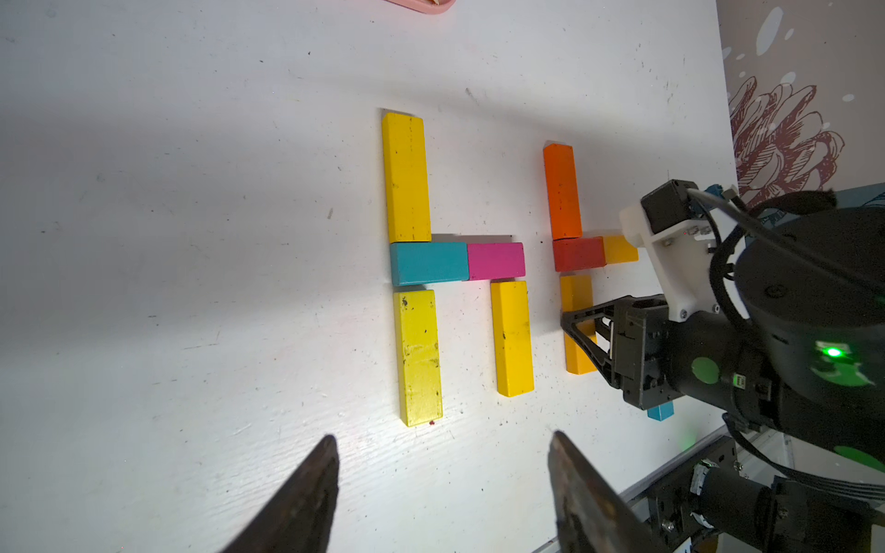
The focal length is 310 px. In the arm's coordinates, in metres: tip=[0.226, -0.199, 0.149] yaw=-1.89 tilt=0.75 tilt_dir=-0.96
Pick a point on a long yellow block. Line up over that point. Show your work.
Long yellow block: at (413, 304)
Going straight down, the gripper lands at: (346, 370)
Offset right in the picture ≈ 0.042 m
Offset up in the picture ≈ 0.041 m
Picture right, in the arm's axes = (cos(yaw), sin(yaw)) = (cos(-1.89), sin(-1.89)) = (-0.314, -0.949)
Picture up, in the arm's axes = (-sin(yaw), cos(yaw)) = (0.949, -0.314)
Move = offset right × picture right + offset up × picture up = 0.042 × (-0.314, -0.949) + 0.041 × (0.949, -0.314) = (0.026, -0.053) m
New position = tip + move = (0.226, -0.199) + (0.026, -0.053) = (0.252, -0.252) m
Distance to move = √(0.026² + (-0.053)²) = 0.059 m
Lined up to begin with (within 0.02 m)? 0.059 ≥ 0.02, so no
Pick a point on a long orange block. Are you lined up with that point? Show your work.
Long orange block: at (557, 152)
Going straight down, the gripper lands at: (346, 370)
Offset right in the picture ≈ 0.195 m
Offset up in the picture ≈ 0.182 m
Picture right, in the arm's axes = (cos(yaw), sin(yaw)) = (cos(-1.89), sin(-1.89)) = (-0.314, -0.949)
Picture up, in the arm's axes = (-sin(yaw), cos(yaw)) = (0.949, -0.314)
Move = offset right × picture right + offset up × picture up = 0.195 × (-0.314, -0.949) + 0.182 × (0.949, -0.314) = (0.111, -0.242) m
New position = tip + move = (0.226, -0.199) + (0.111, -0.242) = (0.337, -0.441) m
Distance to move = √(0.111² + (-0.242)²) = 0.266 m
Lined up (within 0.02 m)? 0.266 ≥ 0.02, so no
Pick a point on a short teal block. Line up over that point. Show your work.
Short teal block: at (422, 261)
Going straight down, the gripper lands at: (346, 370)
Offset right in the picture ≈ 0.048 m
Offset up in the picture ≈ 0.071 m
Picture right, in the arm's axes = (cos(yaw), sin(yaw)) = (cos(-1.89), sin(-1.89)) = (-0.314, -0.949)
Picture up, in the arm's axes = (-sin(yaw), cos(yaw)) = (0.949, -0.314)
Move = offset right × picture right + offset up × picture up = 0.048 × (-0.314, -0.949) + 0.071 × (0.949, -0.314) = (0.052, -0.068) m
New position = tip + move = (0.226, -0.199) + (0.052, -0.068) = (0.278, -0.267) m
Distance to move = √(0.052² + (-0.068)²) = 0.086 m
Lined up to begin with (within 0.02 m)? 0.086 ≥ 0.02, so no
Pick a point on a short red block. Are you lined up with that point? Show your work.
Short red block: at (579, 254)
Going straight down, the gripper lands at: (346, 370)
Offset right in the picture ≈ 0.218 m
Offset up in the picture ≈ 0.088 m
Picture right, in the arm's axes = (cos(yaw), sin(yaw)) = (cos(-1.89), sin(-1.89)) = (-0.314, -0.949)
Picture up, in the arm's axes = (-sin(yaw), cos(yaw)) = (0.949, -0.314)
Move = offset right × picture right + offset up × picture up = 0.218 × (-0.314, -0.949) + 0.088 × (0.949, -0.314) = (0.015, -0.235) m
New position = tip + move = (0.226, -0.199) + (0.015, -0.235) = (0.241, -0.434) m
Distance to move = √(0.015² + (-0.235)²) = 0.235 m
Lined up (within 0.02 m)? 0.235 ≥ 0.02, so no
